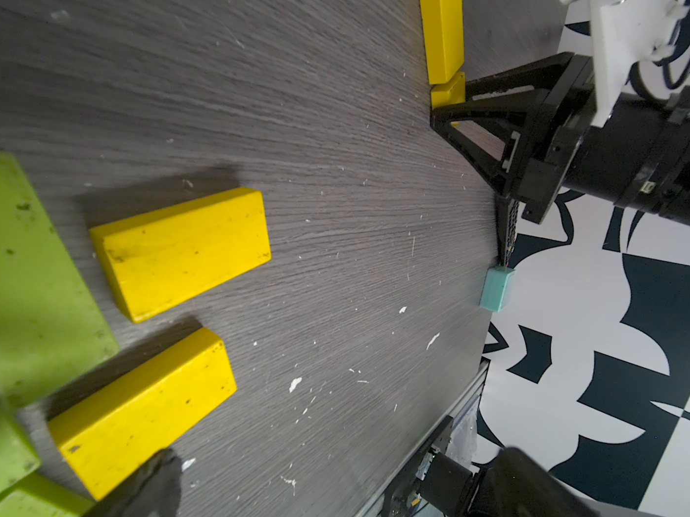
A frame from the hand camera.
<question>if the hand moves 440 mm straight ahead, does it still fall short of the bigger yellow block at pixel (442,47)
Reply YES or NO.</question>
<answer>NO</answer>
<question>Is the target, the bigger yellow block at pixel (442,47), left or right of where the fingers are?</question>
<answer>right</answer>
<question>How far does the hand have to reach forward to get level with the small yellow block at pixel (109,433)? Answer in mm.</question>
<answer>Close to 17 mm.</answer>
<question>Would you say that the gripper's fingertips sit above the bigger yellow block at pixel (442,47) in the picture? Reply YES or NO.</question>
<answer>NO.</answer>
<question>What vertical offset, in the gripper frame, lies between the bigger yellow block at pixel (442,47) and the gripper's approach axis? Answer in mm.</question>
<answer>Should be 120 mm up.</answer>
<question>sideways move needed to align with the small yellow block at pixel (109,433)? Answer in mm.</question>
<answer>77 mm left, roughly.</answer>
